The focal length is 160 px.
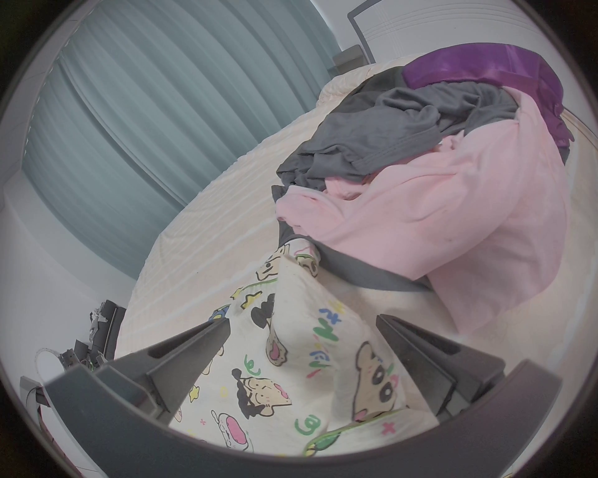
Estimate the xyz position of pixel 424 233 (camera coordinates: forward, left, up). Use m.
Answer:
(0.085, -0.078, 0.004)

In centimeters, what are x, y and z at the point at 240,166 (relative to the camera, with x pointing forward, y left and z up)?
(66.4, 26.1, 32.4)

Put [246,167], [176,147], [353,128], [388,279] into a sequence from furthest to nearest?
[176,147] > [246,167] > [353,128] > [388,279]

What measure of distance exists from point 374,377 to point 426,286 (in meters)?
0.07

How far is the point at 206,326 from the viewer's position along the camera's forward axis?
0.240ft

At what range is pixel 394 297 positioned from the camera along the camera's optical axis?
0.356 feet

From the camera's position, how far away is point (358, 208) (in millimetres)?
119

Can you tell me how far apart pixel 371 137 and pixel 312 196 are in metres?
0.08

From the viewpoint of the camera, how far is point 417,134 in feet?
0.31

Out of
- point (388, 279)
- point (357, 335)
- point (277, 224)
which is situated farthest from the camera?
point (277, 224)

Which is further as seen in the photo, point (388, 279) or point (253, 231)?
point (253, 231)

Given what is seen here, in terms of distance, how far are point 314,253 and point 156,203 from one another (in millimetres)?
1647

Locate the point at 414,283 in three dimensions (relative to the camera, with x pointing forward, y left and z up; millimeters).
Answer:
(100, -84, -32)

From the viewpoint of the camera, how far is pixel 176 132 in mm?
856

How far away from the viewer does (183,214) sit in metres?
0.84

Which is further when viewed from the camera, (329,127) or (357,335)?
(329,127)

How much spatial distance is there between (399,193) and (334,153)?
9.5 cm

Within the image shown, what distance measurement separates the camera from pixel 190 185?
113.1 centimetres

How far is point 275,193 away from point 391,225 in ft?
0.61

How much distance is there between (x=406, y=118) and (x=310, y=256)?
0.481 feet

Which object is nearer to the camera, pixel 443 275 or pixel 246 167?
pixel 443 275

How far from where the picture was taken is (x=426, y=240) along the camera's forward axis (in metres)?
0.08

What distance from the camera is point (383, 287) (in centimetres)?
11.5
